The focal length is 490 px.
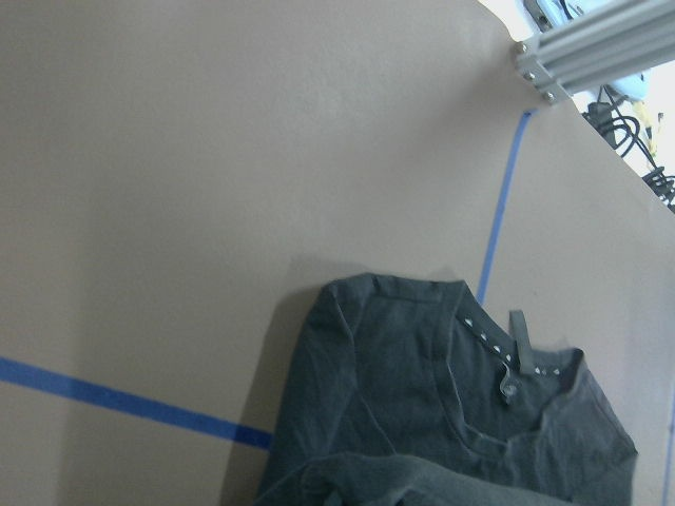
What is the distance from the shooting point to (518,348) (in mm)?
440

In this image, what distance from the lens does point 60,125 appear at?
0.821 ft

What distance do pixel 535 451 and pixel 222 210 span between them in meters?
0.357

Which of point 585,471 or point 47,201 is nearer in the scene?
point 47,201

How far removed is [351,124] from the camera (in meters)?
0.357

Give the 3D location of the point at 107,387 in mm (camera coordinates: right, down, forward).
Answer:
(-120, 68, 255)

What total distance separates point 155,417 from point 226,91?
0.196 meters

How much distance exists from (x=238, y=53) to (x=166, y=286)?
0.153 meters

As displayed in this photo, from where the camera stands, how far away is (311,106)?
338 millimetres

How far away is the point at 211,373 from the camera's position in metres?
0.286

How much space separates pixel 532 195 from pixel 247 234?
0.989 ft

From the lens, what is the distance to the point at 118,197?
0.264 m

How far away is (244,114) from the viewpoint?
309 millimetres

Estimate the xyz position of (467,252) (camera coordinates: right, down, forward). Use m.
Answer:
(0.111, -0.003, 0.419)

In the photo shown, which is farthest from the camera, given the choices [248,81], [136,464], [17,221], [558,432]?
[558,432]

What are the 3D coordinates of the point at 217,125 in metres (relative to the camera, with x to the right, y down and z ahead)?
(-0.073, -0.079, 0.298)

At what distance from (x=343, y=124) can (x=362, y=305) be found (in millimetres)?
130

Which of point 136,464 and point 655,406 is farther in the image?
point 655,406

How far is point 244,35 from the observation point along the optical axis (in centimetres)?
31.2

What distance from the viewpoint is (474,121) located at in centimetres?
43.3

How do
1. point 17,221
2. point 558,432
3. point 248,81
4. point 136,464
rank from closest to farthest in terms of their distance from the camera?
1. point 17,221
2. point 136,464
3. point 248,81
4. point 558,432

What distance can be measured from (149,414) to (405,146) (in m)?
0.261

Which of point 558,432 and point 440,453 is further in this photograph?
point 558,432
